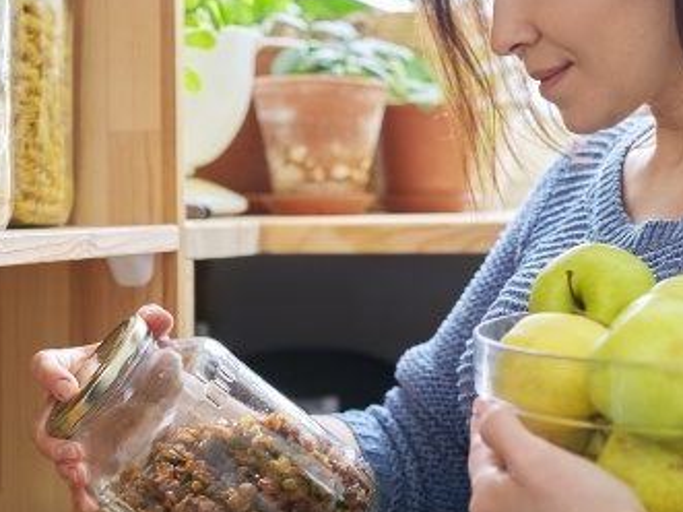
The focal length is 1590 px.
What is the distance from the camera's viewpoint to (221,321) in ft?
6.57

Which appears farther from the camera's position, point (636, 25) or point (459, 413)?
point (459, 413)

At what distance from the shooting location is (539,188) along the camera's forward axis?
1.25 m

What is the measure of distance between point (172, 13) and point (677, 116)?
0.39 m

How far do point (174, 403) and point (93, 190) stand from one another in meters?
0.27

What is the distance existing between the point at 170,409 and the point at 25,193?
7.7 inches

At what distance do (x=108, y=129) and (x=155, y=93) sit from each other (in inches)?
1.9

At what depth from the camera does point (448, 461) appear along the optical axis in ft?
4.04

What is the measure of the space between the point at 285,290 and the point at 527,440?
1.26 m

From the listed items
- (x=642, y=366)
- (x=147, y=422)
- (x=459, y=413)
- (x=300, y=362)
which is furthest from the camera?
(x=300, y=362)

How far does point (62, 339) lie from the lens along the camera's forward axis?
1.27 meters

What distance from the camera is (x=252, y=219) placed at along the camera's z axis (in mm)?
1443

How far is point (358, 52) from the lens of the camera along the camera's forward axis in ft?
5.86

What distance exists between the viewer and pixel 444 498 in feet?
4.05

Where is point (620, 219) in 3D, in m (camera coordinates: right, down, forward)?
(0.19, -0.03, 1.10)

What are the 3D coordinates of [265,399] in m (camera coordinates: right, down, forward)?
(-0.05, 0.10, 1.06)

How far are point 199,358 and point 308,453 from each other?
0.10 meters

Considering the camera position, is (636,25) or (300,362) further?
(300,362)

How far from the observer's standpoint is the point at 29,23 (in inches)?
43.4

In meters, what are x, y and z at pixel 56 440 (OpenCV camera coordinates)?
(-0.19, 0.12, 1.06)

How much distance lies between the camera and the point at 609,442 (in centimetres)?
77

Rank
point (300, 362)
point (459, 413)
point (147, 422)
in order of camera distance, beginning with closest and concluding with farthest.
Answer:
1. point (147, 422)
2. point (459, 413)
3. point (300, 362)
